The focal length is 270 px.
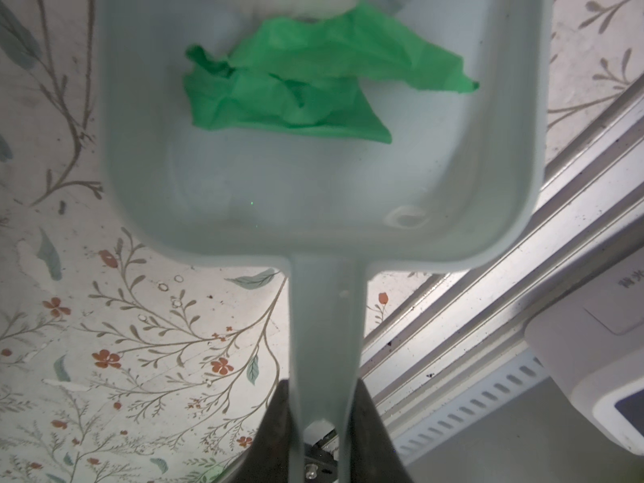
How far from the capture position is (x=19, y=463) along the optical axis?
0.821ft

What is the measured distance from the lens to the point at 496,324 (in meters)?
0.177

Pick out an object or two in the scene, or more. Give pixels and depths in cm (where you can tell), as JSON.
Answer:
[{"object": "pale blue dustpan", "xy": [320, 188]}, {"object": "metal rail", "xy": [500, 293], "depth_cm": 16.5}, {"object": "crumpled green paper scrap", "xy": [291, 91]}]

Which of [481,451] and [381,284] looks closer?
[381,284]

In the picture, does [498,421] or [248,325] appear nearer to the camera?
[248,325]

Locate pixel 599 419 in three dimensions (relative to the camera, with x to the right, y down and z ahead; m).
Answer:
(0.139, 0.083, 0.137)

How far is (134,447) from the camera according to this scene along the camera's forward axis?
239 mm

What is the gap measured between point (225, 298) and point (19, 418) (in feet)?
0.726

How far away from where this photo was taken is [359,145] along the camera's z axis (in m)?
0.095

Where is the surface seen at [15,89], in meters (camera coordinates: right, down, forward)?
(-0.125, -0.059, 0.109)

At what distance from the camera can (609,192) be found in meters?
0.136

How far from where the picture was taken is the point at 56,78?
10.8cm

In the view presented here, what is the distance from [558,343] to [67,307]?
0.941ft

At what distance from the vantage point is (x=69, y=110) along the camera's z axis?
11.3cm

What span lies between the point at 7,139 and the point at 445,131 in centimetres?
18.3

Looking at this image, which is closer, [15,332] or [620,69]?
[620,69]

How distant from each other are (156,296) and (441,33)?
0.603ft

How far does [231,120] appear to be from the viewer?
0.085 meters
